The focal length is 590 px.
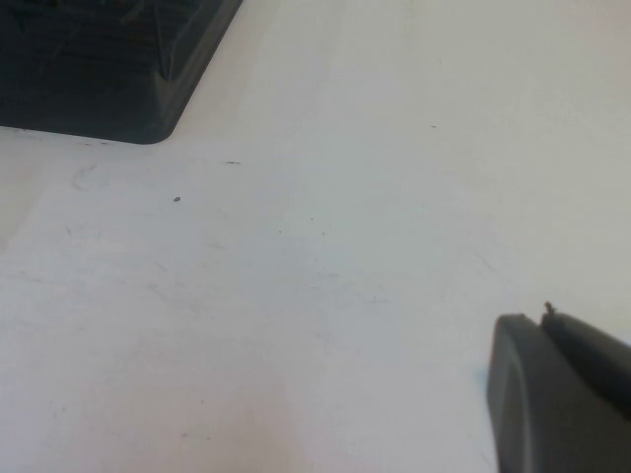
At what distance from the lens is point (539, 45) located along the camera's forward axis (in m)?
0.501

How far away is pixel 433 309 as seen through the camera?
0.913 ft

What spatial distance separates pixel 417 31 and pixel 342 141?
18.8 cm

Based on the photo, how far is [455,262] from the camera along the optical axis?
0.303 metres

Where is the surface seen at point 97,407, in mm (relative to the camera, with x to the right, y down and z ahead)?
(-81, 64, 232)

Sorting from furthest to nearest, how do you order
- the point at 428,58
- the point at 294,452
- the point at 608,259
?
1. the point at 428,58
2. the point at 608,259
3. the point at 294,452

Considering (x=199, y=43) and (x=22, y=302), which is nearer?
(x=22, y=302)

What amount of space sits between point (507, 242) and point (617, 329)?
68 millimetres

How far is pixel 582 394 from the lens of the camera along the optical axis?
8.3 centimetres

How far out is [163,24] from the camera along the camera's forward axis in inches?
14.99

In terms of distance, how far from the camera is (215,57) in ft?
1.489

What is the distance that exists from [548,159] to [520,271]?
4.36 inches

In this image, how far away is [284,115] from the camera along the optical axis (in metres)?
0.398

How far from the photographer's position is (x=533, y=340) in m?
0.100

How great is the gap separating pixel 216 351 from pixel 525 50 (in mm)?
382

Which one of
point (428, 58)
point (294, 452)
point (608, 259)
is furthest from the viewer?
point (428, 58)

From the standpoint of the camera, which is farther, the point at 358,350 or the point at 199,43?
the point at 199,43

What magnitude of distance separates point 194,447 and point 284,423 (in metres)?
0.035

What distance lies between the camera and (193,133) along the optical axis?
0.378 metres

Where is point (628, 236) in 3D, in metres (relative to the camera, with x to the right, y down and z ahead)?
(0.173, -0.003, 0.325)

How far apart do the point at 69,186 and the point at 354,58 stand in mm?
243

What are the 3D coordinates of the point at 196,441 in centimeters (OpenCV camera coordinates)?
(-4.1, 7.4, 22.4)
